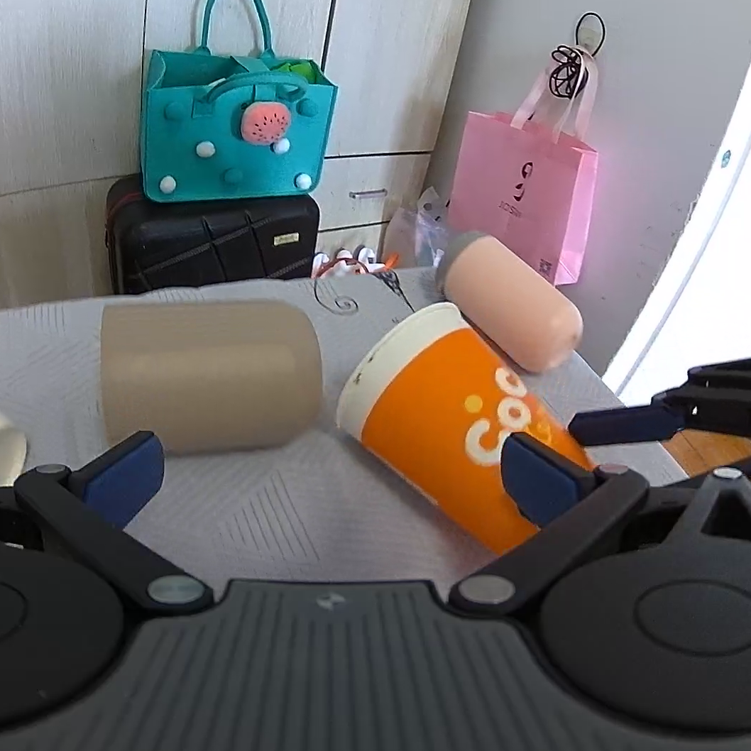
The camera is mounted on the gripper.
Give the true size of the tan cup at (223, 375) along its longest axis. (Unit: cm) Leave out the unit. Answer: 10.5
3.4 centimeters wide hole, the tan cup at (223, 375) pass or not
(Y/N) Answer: N.
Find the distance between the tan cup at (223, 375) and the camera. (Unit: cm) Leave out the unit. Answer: 24.2
